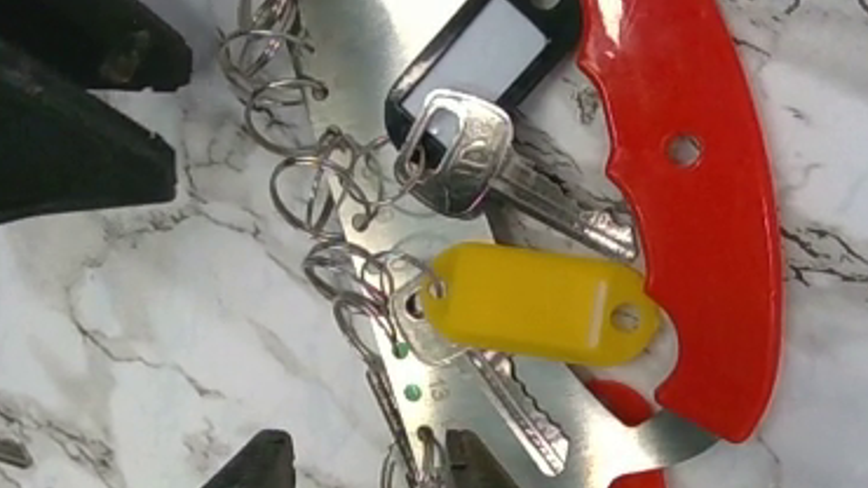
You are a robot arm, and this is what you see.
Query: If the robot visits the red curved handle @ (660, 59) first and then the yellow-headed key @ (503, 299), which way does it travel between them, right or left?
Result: left
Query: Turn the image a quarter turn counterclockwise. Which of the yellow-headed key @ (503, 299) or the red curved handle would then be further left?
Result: the red curved handle
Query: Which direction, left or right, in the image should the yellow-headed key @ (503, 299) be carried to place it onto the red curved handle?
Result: right
